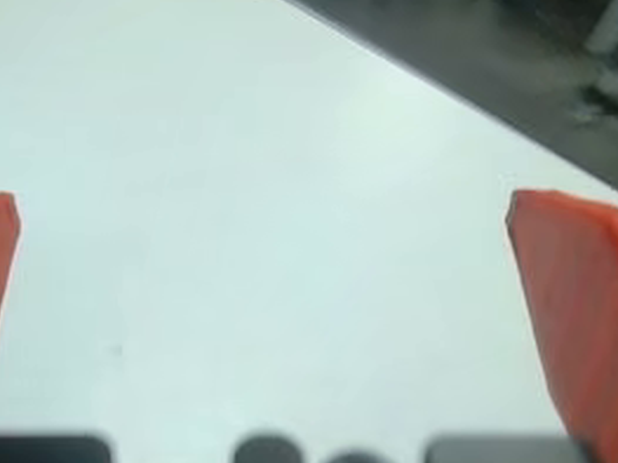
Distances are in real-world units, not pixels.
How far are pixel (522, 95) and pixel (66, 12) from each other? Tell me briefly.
Straight line: 2069 mm.

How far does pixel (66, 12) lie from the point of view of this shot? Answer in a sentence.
It's about 500 mm away.

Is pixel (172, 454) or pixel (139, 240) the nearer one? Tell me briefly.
Looks like pixel (172, 454).

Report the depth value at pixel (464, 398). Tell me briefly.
About 327 mm from the camera.

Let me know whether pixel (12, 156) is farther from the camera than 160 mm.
yes

